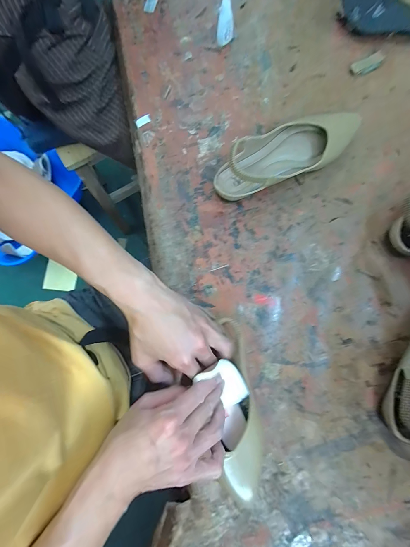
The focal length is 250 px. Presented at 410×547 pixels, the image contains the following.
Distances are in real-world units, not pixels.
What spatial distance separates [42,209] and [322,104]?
0.482 metres

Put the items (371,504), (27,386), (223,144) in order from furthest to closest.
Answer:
(223,144) > (371,504) > (27,386)

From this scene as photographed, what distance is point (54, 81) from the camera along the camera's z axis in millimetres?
480

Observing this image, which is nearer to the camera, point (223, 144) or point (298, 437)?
point (298, 437)

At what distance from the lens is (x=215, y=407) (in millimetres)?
307

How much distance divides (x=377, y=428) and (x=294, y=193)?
0.361 metres

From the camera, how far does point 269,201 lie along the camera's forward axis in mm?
419

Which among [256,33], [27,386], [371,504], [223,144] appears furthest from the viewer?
[256,33]

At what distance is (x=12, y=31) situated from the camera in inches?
16.90

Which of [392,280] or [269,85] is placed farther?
[269,85]

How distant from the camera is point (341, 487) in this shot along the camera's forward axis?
0.332 m

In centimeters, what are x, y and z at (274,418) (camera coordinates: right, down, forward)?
(9.8, 20.5, 36.0)

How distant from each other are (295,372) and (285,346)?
3.8 centimetres

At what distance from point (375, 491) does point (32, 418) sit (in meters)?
0.422

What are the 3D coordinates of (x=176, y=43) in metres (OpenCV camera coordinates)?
(-0.055, -0.438, 0.486)

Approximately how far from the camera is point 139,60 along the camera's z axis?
1.557 feet

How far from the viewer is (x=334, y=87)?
46.0cm

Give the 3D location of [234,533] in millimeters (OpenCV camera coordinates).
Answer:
(38, 331, 324)

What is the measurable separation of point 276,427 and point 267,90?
21.78 inches

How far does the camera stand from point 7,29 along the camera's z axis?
1.398 ft

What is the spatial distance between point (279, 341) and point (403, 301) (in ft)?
0.650

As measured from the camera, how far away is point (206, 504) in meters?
0.334

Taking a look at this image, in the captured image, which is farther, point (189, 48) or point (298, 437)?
point (189, 48)
